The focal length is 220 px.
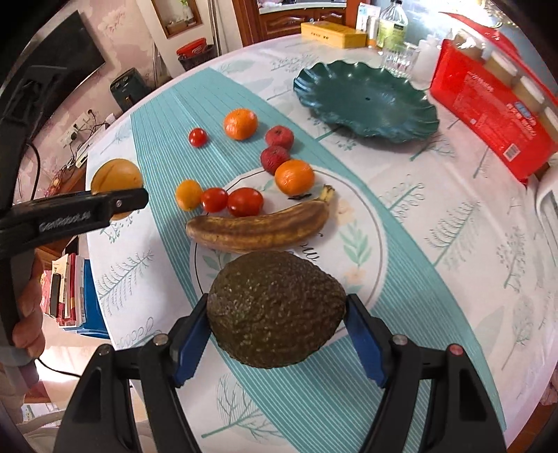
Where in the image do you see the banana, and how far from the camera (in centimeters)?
(258, 227), 18.3 centimeters

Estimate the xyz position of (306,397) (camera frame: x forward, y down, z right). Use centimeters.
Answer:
(15.8, 14.7, 2.5)

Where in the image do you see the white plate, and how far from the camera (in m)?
(369,244), 0.202 m

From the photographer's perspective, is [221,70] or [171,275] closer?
[171,275]

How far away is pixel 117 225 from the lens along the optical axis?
24.3 cm

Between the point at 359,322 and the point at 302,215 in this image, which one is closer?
the point at 359,322

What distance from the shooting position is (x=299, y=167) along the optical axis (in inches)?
7.92

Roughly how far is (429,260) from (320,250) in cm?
12.3

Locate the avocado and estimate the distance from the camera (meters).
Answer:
(277, 308), 0.080 meters

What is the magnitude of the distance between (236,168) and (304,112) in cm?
13.8

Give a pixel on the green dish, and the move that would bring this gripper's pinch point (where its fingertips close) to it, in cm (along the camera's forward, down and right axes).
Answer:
(366,101), offset (13.9, -25.8, 13.8)

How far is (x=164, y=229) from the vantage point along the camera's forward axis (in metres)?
0.231

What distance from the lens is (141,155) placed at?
0.935 feet

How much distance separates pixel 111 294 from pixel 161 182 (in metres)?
0.170

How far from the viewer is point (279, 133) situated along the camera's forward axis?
228 millimetres

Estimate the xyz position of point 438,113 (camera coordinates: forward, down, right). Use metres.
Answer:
(0.265, -0.239, 0.300)

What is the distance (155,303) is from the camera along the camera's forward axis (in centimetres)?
20.1

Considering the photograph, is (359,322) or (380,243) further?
(380,243)

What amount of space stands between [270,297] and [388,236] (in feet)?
0.555

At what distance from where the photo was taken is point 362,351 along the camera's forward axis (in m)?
0.078

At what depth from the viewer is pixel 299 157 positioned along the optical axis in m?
0.245

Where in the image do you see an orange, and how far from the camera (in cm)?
(295, 176), 20.0 cm
